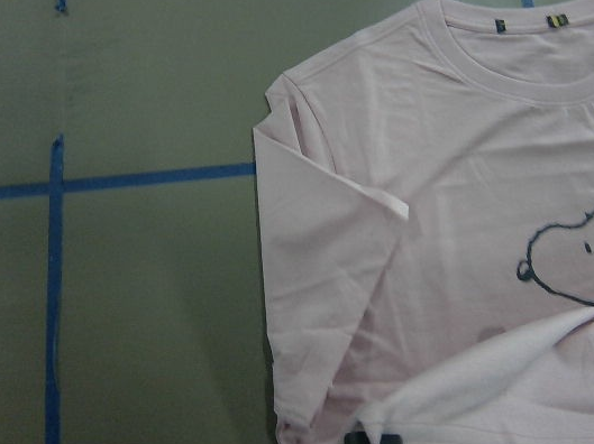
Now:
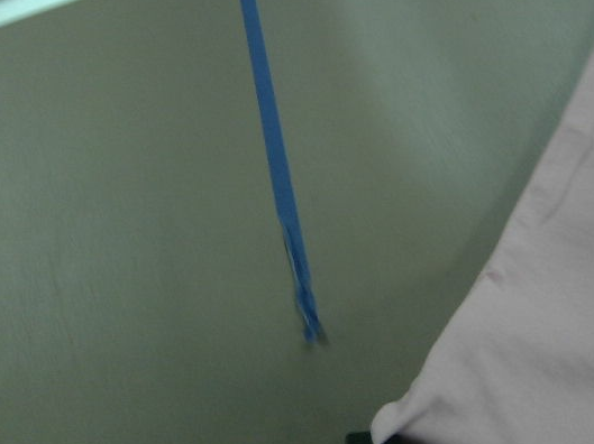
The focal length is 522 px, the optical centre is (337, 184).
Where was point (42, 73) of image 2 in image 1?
out of view
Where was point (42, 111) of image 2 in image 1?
out of view
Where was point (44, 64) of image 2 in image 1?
out of view
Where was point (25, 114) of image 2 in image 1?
out of view
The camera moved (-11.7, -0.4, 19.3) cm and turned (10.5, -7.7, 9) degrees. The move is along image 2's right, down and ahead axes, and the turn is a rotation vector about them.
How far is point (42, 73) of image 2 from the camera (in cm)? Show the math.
In image 1: out of view, so can't triangulate
Depth ≈ 30.8 cm
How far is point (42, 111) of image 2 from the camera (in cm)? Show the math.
In image 1: out of view, so can't triangulate
Depth ≈ 29.6 cm
